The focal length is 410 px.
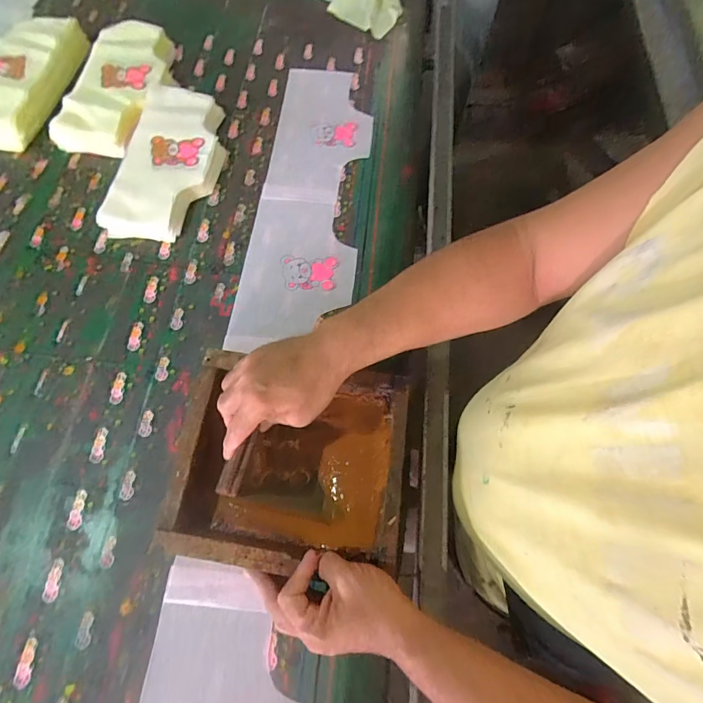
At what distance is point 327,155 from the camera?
0.73 m

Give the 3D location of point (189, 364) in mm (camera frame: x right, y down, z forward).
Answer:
(-223, 18, 562)

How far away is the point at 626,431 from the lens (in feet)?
0.88

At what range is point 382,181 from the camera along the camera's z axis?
0.69m

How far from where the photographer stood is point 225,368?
0.52 m

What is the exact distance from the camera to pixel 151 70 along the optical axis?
0.75 metres

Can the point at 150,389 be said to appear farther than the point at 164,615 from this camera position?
Yes

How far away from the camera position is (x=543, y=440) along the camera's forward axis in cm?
33.8

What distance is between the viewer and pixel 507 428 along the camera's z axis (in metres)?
0.38

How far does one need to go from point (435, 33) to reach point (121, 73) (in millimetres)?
698

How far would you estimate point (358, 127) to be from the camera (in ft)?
2.44

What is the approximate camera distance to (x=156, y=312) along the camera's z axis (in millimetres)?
595

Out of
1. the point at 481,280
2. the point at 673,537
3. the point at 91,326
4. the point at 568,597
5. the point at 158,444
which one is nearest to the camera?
the point at 673,537

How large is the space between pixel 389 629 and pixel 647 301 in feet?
1.14

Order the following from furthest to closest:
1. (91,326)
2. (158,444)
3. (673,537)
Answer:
(91,326), (158,444), (673,537)

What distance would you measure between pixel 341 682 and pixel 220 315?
474 mm

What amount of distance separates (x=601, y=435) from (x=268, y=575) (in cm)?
34.6

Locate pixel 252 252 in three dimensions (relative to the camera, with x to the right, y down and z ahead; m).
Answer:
(-0.151, -0.151, 0.625)

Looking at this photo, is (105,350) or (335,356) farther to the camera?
(105,350)

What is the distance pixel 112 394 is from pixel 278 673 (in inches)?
15.33

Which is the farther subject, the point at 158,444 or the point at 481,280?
the point at 158,444

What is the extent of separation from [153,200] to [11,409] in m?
0.36

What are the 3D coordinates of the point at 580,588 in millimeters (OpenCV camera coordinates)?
(165, 171, 295)
